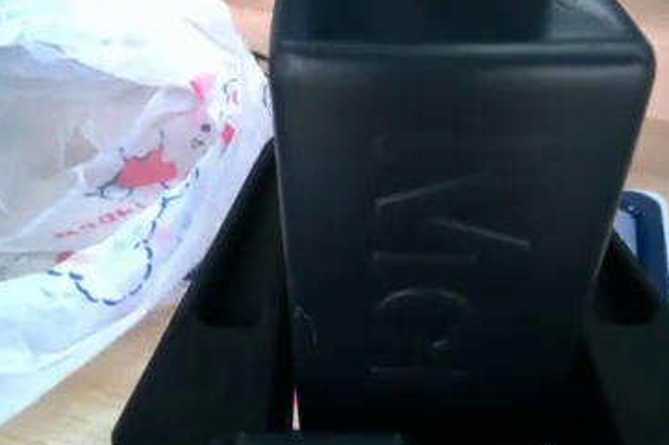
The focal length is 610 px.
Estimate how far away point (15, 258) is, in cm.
34.5
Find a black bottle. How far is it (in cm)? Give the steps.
Location: (464, 67)
Endpoints: (277, 139), (636, 139)
Size in pixels = 636 - 277 = 359 px
Physical size ≈ 3.5 cm
Depth = focal length × physical size / size in pixels = 610 × 3.5 / 359 = 5.9 cm
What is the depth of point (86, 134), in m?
0.471
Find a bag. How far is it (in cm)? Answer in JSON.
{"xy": [23, 121], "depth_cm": 44.5}
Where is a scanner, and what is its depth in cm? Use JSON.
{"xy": [423, 292], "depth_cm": 6.9}
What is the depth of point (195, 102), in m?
0.443
